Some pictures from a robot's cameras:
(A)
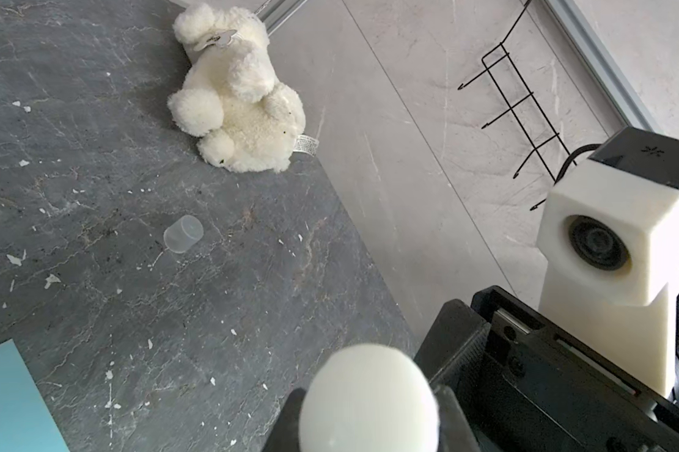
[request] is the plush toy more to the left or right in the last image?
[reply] left
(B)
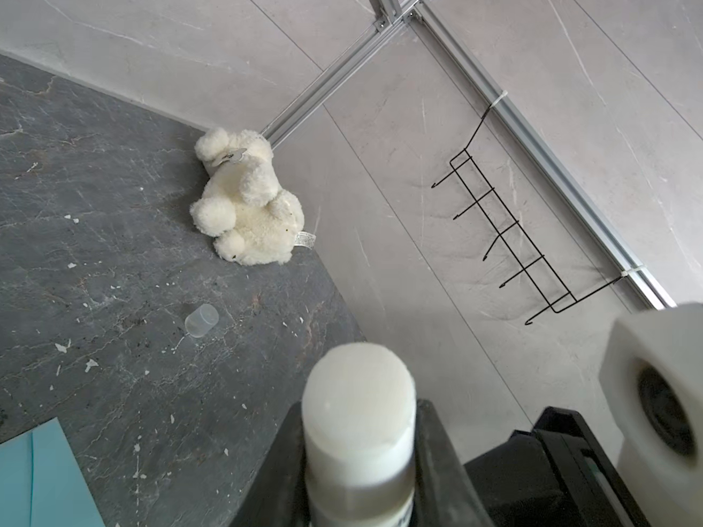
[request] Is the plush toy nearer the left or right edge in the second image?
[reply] left
